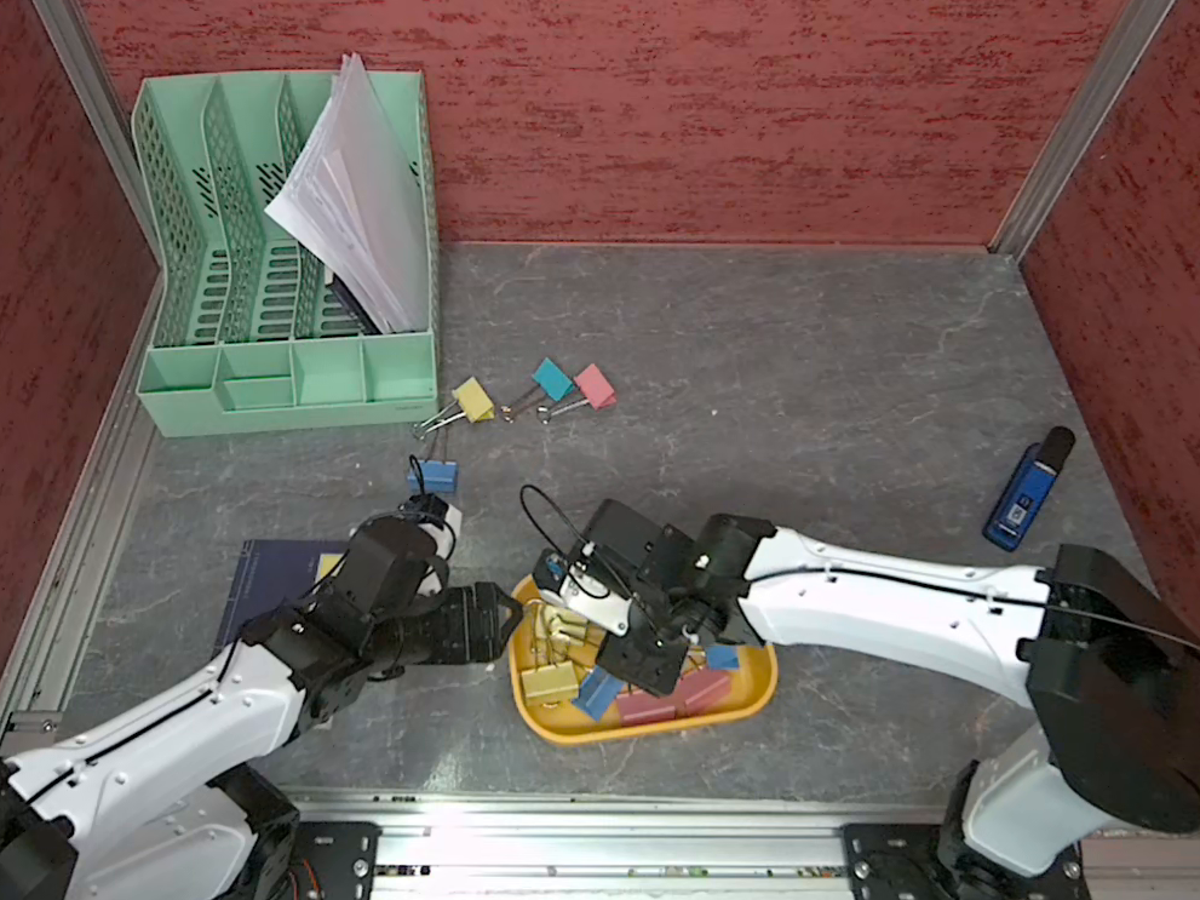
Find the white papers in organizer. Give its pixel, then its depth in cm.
(354, 193), 95.8 cm
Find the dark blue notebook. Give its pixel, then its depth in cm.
(271, 572), 92.9 cm
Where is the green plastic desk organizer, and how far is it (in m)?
(252, 330), 1.131 m
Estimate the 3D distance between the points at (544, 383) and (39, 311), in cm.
57.4
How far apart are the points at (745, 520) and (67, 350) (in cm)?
81.8
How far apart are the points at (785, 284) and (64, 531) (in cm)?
94.9
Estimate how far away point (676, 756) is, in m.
0.820
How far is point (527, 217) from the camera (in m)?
1.235
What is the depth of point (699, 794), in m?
0.798
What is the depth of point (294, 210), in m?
0.899
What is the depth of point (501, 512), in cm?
97.7
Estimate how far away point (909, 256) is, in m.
1.226
